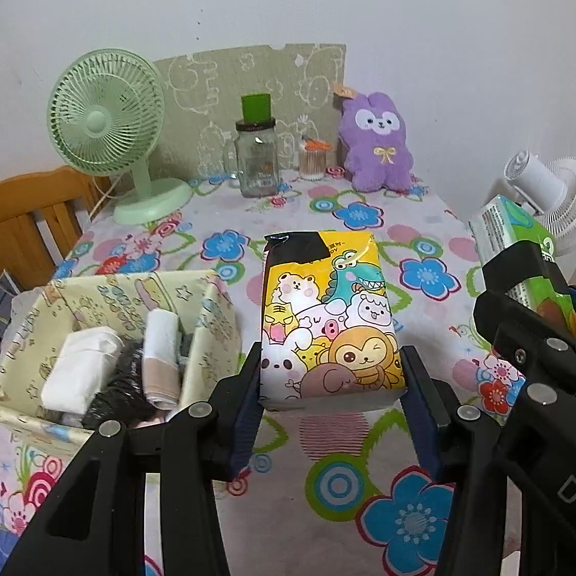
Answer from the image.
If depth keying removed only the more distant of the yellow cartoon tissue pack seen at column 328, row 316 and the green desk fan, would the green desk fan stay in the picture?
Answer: no
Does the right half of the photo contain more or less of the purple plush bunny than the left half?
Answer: more
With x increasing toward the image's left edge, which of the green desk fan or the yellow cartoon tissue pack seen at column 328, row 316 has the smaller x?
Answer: the yellow cartoon tissue pack
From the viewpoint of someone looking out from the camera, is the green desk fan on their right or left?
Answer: left
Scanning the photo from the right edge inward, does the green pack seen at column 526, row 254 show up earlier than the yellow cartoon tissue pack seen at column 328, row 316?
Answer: yes
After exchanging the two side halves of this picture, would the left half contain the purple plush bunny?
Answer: yes
